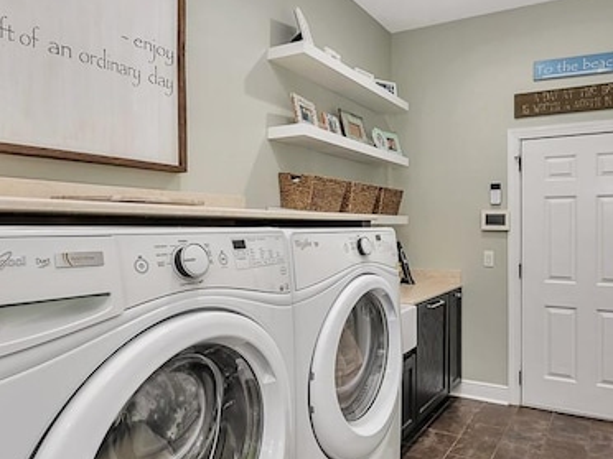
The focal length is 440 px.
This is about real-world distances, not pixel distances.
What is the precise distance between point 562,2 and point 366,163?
1.73 m

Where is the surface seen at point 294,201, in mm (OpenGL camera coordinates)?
(-44, 142, -2317)

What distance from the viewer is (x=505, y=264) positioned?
2.99 meters

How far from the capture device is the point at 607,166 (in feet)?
8.52

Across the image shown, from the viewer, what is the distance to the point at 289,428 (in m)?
1.02

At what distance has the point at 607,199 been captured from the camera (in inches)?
102

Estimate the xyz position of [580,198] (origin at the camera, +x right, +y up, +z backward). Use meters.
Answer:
(1.84, 0.21, -2.69)

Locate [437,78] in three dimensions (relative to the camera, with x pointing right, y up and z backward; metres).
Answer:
(1.02, 1.17, -3.30)

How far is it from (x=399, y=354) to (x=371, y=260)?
38cm

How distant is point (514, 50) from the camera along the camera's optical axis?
9.68 ft

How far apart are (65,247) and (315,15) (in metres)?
2.43

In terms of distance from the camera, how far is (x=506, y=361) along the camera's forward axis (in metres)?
2.97

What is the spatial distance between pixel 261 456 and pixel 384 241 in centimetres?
78

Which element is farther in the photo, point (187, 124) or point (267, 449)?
point (187, 124)

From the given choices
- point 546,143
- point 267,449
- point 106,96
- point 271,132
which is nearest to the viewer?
point 267,449

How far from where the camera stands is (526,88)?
9.54 feet

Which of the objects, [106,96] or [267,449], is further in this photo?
[106,96]

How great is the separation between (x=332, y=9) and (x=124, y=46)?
157cm

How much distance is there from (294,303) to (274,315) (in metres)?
0.08

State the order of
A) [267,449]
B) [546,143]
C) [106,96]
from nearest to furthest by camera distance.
1. [267,449]
2. [106,96]
3. [546,143]

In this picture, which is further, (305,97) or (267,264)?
(305,97)

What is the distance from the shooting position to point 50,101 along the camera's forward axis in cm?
155

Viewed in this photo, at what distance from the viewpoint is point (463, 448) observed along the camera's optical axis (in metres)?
2.40
